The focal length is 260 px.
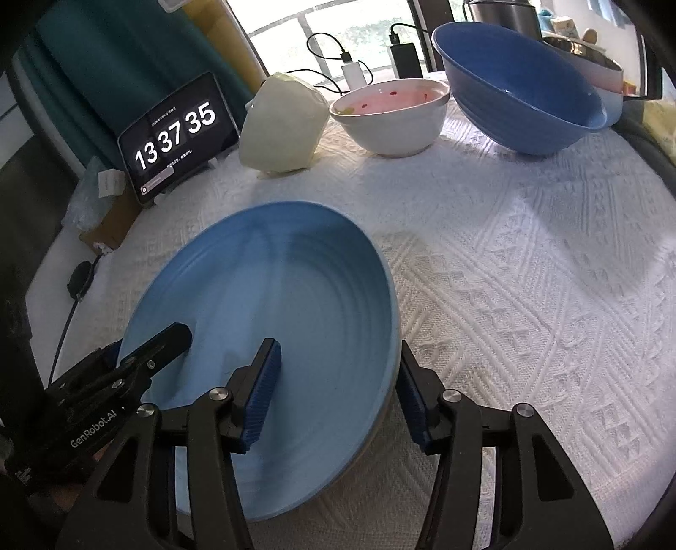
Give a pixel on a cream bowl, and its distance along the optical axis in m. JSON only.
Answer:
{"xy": [282, 127], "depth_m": 0.204}

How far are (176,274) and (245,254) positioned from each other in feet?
0.203

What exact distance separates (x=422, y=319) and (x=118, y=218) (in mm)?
540

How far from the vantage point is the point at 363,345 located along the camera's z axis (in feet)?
0.376

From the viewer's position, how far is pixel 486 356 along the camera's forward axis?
0.355ft

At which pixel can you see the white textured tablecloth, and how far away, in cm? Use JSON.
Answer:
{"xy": [528, 296], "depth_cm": 11.4}

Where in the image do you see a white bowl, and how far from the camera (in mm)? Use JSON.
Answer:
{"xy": [393, 118], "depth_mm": 172}

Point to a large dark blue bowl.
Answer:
(523, 93)

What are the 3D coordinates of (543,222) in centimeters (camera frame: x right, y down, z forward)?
(14.4, -3.6, 13.3)

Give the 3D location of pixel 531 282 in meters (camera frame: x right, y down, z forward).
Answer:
(0.113, 0.004, 0.117)

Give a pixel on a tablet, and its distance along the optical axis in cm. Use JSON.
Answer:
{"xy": [177, 136], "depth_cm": 36.3}

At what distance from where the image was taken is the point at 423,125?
18.0 centimetres

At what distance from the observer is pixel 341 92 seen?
352 millimetres

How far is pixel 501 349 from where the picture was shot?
0.349 ft

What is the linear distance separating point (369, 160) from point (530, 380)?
0.228 m

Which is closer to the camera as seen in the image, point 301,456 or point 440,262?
point 301,456

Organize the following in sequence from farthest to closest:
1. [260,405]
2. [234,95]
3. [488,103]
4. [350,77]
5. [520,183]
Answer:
[234,95], [350,77], [520,183], [488,103], [260,405]

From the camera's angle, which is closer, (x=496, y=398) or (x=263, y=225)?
(x=496, y=398)

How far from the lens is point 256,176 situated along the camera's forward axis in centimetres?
30.1

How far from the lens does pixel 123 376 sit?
0.313ft

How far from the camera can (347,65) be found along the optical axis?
0.277 meters

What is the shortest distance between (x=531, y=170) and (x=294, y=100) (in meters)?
0.219
